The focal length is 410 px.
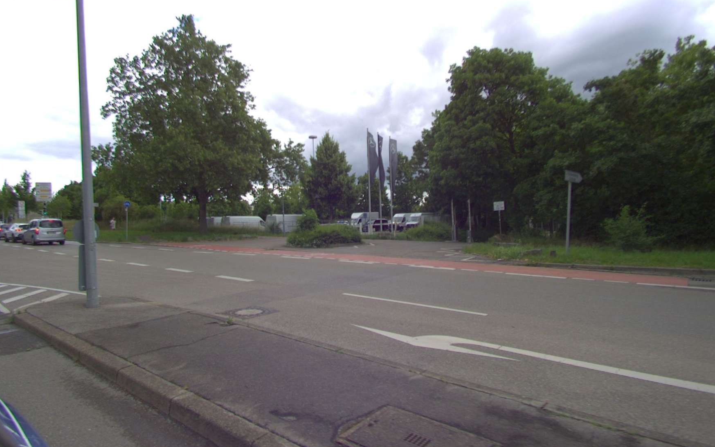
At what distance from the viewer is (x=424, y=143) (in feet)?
148

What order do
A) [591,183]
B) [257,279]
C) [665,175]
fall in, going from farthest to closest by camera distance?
[591,183] > [665,175] > [257,279]

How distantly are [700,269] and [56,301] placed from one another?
1578 centimetres

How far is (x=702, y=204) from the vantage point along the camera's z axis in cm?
1835

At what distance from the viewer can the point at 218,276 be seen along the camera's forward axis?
38.1 feet

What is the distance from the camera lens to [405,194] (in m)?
63.3

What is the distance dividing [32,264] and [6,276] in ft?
14.8

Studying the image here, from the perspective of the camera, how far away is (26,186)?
48.4m

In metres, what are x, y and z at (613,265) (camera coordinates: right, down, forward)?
(7.69, 1.22, 12.72)

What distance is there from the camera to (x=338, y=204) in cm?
4342

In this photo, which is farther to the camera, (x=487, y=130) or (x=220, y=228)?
(x=220, y=228)

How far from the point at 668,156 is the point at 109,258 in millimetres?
25491

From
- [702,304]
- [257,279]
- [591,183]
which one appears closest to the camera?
[702,304]

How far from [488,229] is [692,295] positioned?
48.6m

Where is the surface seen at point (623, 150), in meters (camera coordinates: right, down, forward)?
(11.75, -3.13, 18.68)

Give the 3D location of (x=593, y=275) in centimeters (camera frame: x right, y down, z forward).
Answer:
(643, 137, 1150)

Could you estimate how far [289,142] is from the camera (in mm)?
36194

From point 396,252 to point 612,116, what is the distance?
12.6m

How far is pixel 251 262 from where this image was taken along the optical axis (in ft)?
51.4

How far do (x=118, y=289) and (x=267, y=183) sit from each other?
28.5 metres

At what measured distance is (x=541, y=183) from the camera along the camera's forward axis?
22.0 metres

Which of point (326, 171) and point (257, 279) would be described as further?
point (326, 171)

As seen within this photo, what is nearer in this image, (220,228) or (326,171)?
(326,171)
